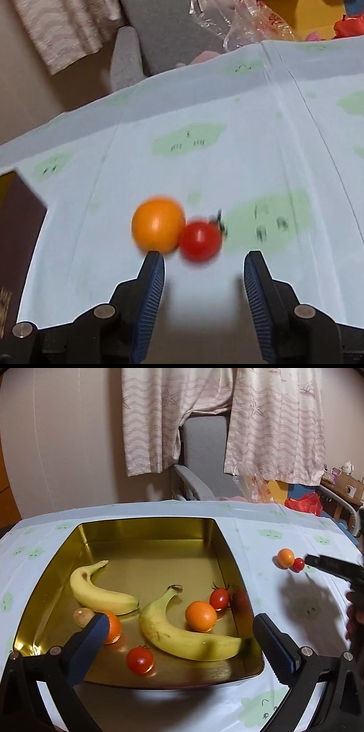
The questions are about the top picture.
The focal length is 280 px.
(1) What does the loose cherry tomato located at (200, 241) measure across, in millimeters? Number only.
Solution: 26
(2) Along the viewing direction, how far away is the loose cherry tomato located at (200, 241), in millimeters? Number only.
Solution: 159
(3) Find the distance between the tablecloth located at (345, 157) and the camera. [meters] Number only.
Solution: 0.191
